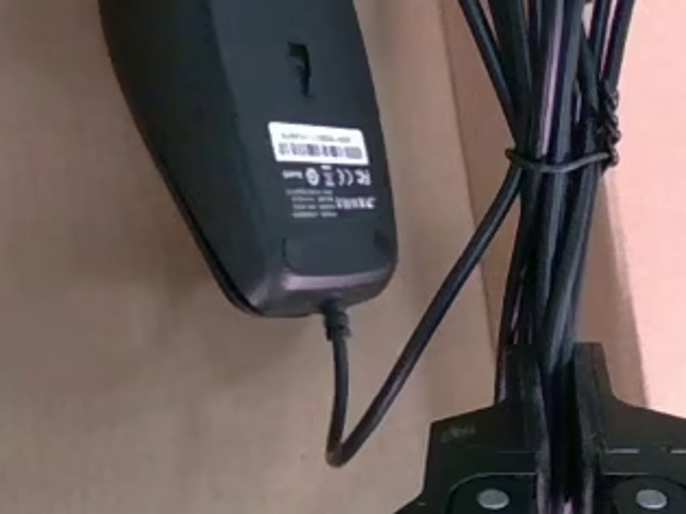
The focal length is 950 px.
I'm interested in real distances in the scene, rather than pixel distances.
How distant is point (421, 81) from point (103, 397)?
118 mm

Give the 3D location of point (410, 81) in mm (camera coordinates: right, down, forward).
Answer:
(19, -47, 265)

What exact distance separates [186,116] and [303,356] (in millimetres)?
81

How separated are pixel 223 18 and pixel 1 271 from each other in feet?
0.25

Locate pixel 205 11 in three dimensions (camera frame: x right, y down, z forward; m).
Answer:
(-0.023, -0.043, 0.179)

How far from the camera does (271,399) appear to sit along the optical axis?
0.24 metres

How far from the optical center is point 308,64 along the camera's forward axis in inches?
7.52

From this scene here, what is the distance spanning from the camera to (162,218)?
0.23m

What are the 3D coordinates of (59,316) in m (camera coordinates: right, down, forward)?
(-0.061, 0.014, 0.219)

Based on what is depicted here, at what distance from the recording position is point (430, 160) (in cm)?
26.5

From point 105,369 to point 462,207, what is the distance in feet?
0.35

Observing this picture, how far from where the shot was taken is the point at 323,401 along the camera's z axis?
9.56 inches

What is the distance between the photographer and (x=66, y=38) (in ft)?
0.74

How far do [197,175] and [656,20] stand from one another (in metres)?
0.16

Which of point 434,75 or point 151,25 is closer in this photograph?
point 151,25

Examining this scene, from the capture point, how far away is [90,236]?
224mm

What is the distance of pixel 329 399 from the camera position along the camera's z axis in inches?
9.59

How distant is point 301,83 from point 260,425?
8.8 cm

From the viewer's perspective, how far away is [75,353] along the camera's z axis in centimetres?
22.0
